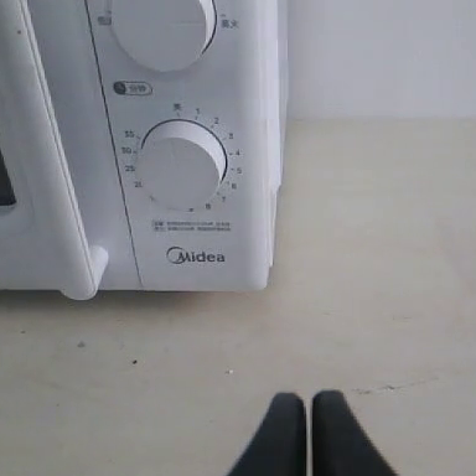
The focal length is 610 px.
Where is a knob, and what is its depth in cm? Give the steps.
Pixel: (184, 164)
Edges: (165, 206), (197, 124)
Span in the image = √((197 − 165)² + (206 − 124)²) = 88 px
Real span ≈ 5.0 cm
Depth = focal length × real span ÷ span in the image = 610 × 5.0 ÷ 88 = 34.7 cm
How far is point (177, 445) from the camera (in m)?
0.319
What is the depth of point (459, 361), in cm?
37.0
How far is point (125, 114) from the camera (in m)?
0.318
